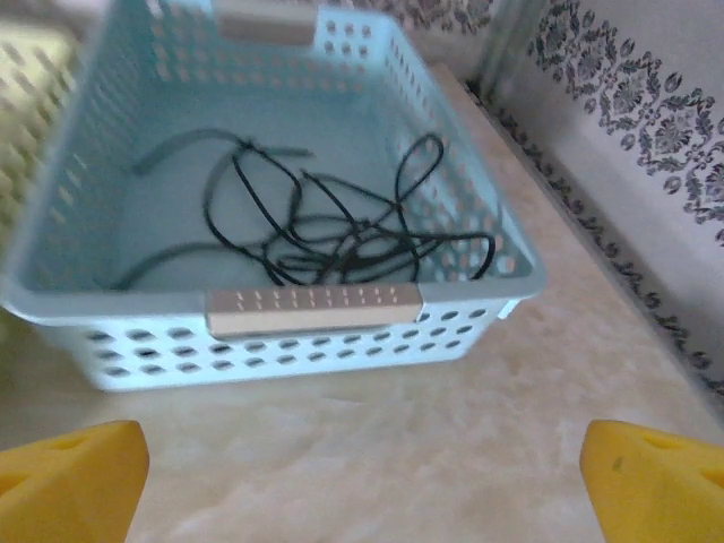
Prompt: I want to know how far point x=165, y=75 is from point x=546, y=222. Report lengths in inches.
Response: 13.1 in

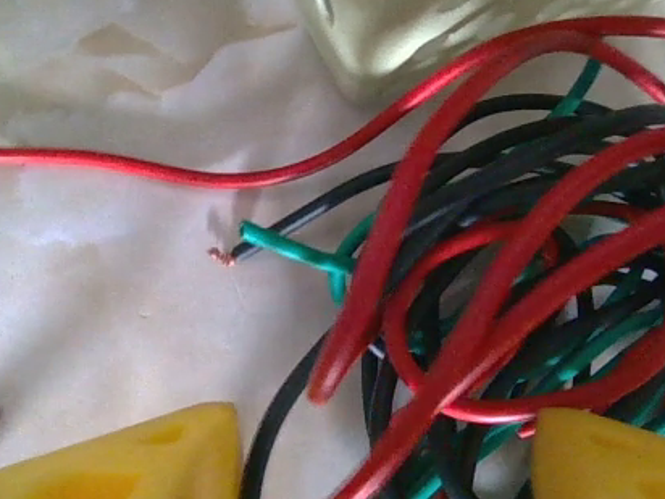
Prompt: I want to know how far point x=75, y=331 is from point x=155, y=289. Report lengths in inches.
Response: 0.6 in

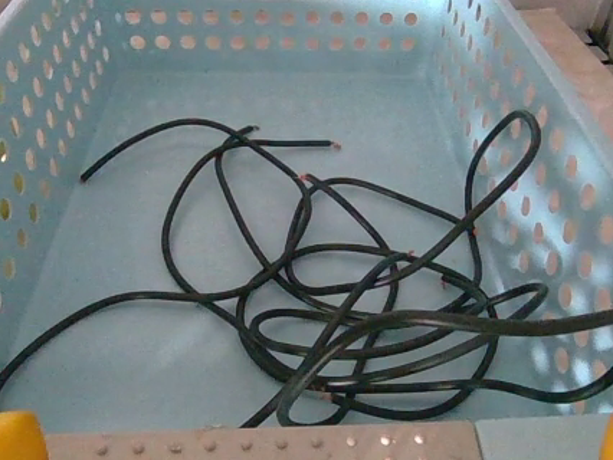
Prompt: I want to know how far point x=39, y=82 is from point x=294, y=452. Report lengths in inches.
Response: 8.1 in

